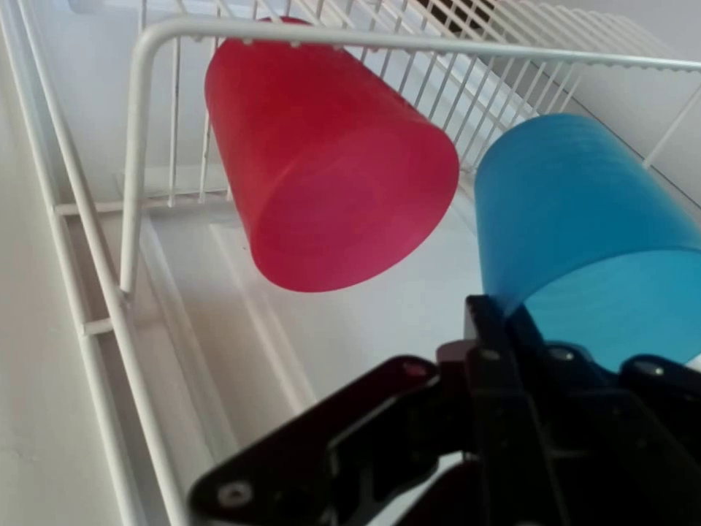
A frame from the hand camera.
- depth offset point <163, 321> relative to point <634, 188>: 0.102 metres.
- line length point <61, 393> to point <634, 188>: 0.220 metres.
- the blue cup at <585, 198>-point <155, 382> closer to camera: The blue cup at <585, 198>.
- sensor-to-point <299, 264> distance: 0.206 metres.
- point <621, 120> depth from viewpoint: 0.945 metres.
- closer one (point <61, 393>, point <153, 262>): Point <61, 393>.
